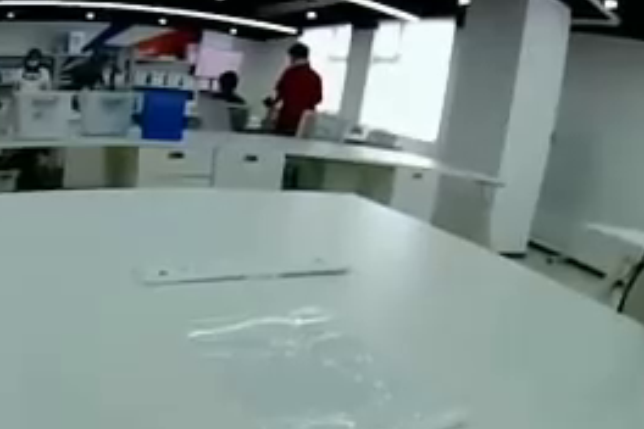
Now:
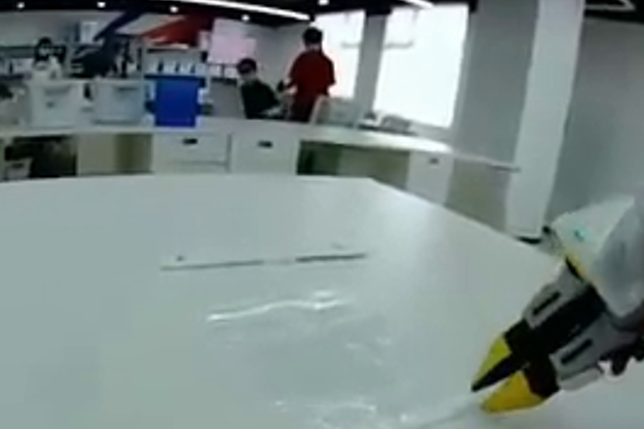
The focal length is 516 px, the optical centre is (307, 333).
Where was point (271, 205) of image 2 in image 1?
[256, 220]
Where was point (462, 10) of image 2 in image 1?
[449, 25]
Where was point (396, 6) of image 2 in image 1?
[383, 20]
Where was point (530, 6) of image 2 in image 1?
[517, 20]
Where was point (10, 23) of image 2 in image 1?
[0, 32]
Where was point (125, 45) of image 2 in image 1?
[113, 56]
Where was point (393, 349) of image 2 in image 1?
[376, 365]
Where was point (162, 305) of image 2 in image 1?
[146, 320]
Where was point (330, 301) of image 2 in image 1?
[313, 316]
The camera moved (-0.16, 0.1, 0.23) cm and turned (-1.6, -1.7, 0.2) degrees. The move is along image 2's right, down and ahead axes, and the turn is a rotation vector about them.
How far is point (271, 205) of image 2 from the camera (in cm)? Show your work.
In image 1: (256, 220)
Lens distortion: small
Corrected for the turn = (256, 220) rotated by (1.6, 1.7, -0.2) degrees = (271, 205)
Shift in x = 271 − 271 = 0 px, too small to triangulate
Depth by eye ≈ 93.7 cm
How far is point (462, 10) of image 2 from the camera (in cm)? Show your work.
In image 1: (449, 25)
Lens distortion: too large to triangulate
Depth by eye ≈ 476.4 cm
